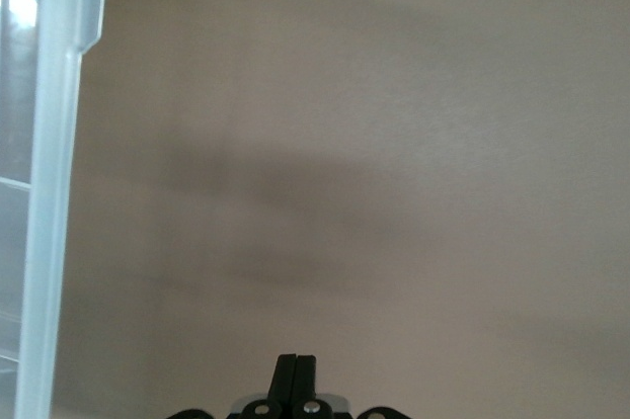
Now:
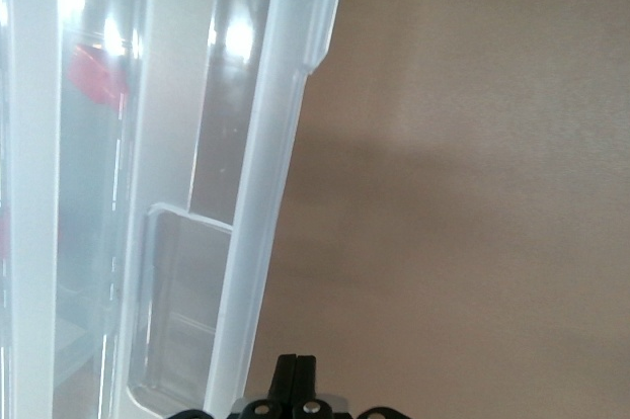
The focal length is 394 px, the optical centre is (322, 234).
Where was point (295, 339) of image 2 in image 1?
[109, 309]
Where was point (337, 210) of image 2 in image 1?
[136, 183]
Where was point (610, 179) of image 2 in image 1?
[345, 150]
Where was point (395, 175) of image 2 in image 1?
[182, 151]
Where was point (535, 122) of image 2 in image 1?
[287, 104]
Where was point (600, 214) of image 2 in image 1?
[341, 177]
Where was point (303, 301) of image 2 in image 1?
[113, 271]
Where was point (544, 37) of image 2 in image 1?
[286, 36]
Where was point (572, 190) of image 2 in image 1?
[320, 159]
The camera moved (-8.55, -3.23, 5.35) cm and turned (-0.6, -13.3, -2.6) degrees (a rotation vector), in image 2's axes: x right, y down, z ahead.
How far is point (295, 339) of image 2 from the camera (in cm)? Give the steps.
Match in image 1: (109, 309)
Lens distortion: small
With the camera's turn undone = (109, 309) rotated by (0.6, 13.3, 2.6) degrees = (213, 291)
Parallax in x = 213 − 295 = -82 px
Pixels from centre = 213 − 322 = -109 px
Depth = (focal length × move right − pixels from centre × move ahead) / parallax = (394 × (-8.55) − (-109) × 5.35) / (-82) = (-3368.7 − (-583.15)) / (-82) = -2785.55 / (-82) = 34.0 cm
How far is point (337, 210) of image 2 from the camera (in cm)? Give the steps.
Match in image 1: (136, 183)
Lens distortion: small
With the camera's turn undone = (136, 183) rotated by (0.6, 13.3, 2.6) degrees = (241, 177)
Parallax in x = 241 − 337 = -96 px
Pixels from centre = 241 − 322 = -81 px
Depth = (focal length × move right − pixels from centre × move ahead) / parallax = (394 × (-8.55) − (-81) × 5.35) / (-96) = (-3368.7 − (-433.35)) / (-96) = -2935.35 / (-96) = 30.6 cm
